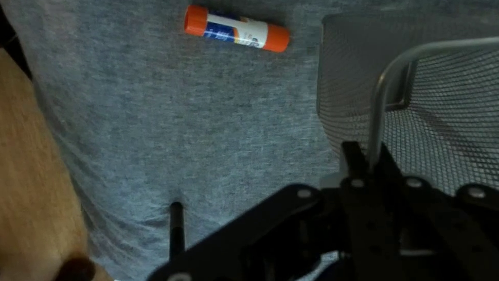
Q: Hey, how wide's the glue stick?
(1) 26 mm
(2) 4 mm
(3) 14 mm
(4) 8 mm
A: (1)
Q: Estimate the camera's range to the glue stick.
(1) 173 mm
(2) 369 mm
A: (2)
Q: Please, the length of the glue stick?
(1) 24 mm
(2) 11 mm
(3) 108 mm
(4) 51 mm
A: (3)
